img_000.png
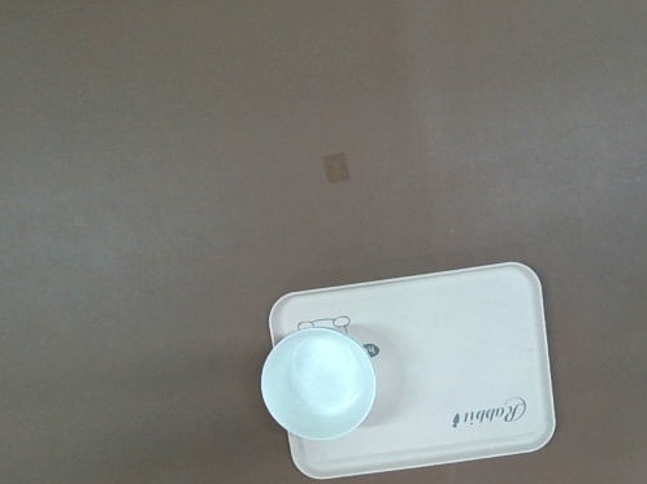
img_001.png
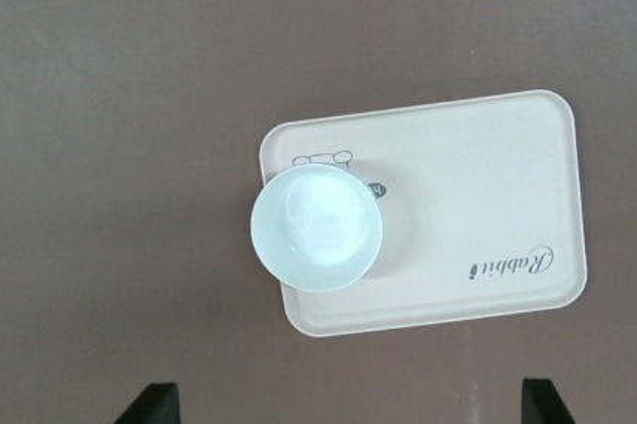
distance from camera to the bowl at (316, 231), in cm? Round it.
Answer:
56 centimeters
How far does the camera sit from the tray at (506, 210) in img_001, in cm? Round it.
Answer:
57 centimeters
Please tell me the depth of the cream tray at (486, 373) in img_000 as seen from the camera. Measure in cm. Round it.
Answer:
58 centimeters
